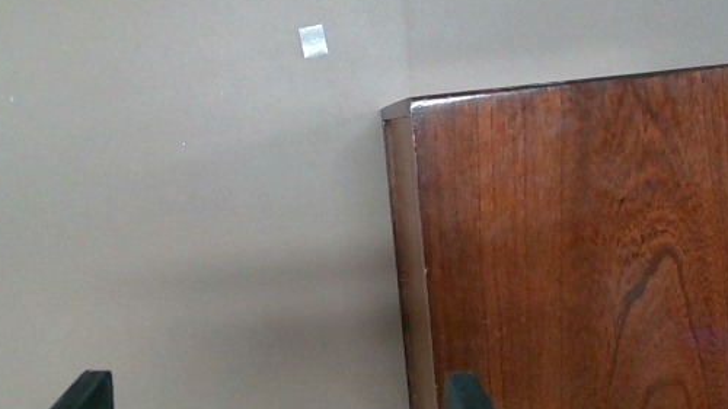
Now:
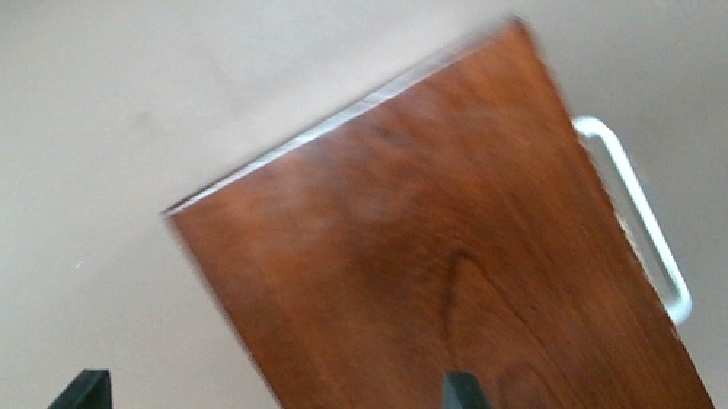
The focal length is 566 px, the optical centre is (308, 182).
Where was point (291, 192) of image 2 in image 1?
[542, 130]
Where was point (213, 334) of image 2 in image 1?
[286, 266]
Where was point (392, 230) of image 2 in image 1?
[617, 204]
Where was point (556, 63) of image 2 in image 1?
hidden
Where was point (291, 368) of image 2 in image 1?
[462, 301]
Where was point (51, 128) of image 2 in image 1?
[221, 1]
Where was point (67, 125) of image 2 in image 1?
[238, 5]
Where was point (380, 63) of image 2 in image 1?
[558, 74]
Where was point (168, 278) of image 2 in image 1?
[267, 194]
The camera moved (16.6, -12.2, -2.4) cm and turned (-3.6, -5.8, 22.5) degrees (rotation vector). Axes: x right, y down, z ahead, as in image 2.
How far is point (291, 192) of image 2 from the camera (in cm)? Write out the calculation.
In image 1: (542, 130)
Lens distortion: small
Without the rotation = (542, 130) rotated by (3.6, 5.8, -22.5) degrees = (566, -11)
Parallax in x = 566 - 291 = 275 px
Pixels from centre = 566 - 308 = 258 px
Depth = (focal length * move right - pixels from centre * move ahead) / parallax = (566 * 16.6 - 258 * (-2.4)) / 275 = (9395.6 - (-619.2)) / 275 = 10014.8 / 275 = 36.4 cm
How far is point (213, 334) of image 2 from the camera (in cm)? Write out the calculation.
In image 1: (286, 266)
Lens distortion: small
Without the rotation = (286, 266) rotated by (3.6, 5.8, -22.5) degrees = (369, 222)
Parallax in x = 369 - 213 = 156 px
Pixels from centre = 369 - 308 = 61 px
Depth = (focal length * move right - pixels from centre * move ahead) / parallax = (566 * 16.6 - 61 * (-2.4)) / 156 = (9395.6 - (-146.4)) / 156 = 9542 / 156 = 61.2 cm
